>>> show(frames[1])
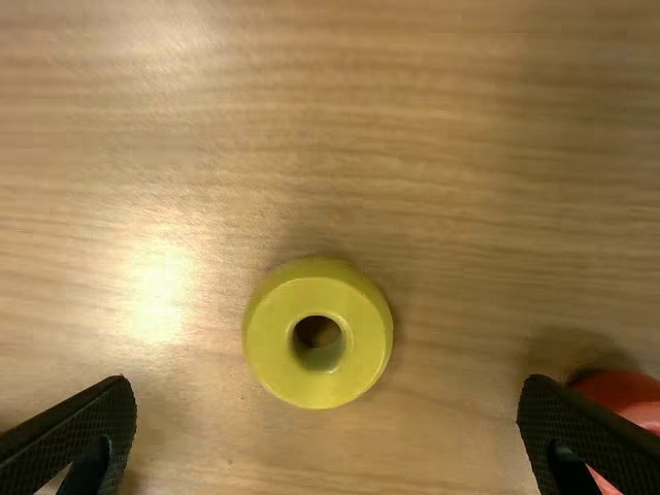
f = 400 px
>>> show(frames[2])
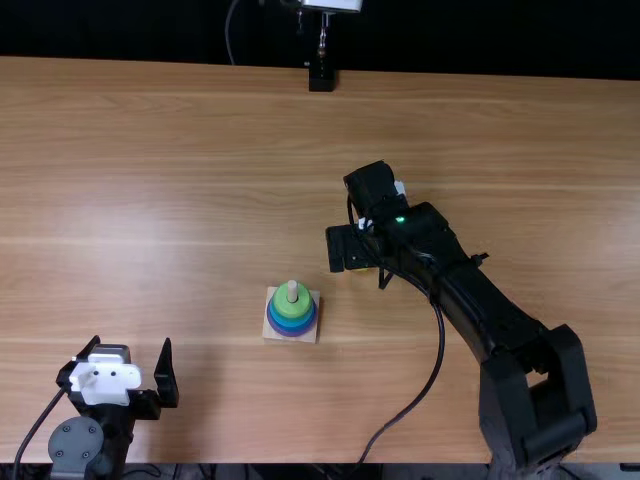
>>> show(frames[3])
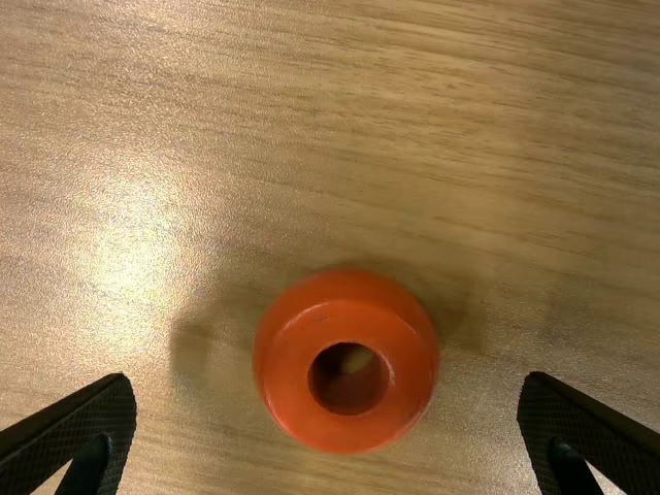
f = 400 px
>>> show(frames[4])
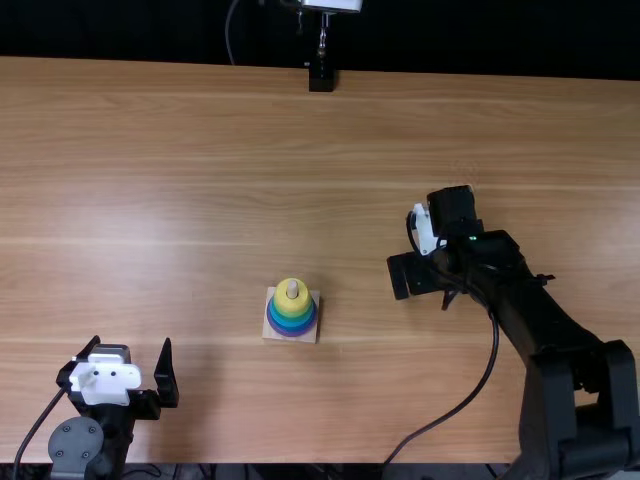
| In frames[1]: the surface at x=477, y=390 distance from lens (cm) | 14.5 |
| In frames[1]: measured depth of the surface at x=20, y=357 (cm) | 14.8 |
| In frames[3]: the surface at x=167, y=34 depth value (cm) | 9.2 |
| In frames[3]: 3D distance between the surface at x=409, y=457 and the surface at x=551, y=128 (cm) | 9.4 |
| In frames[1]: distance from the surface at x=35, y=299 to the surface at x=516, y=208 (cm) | 17.4 |
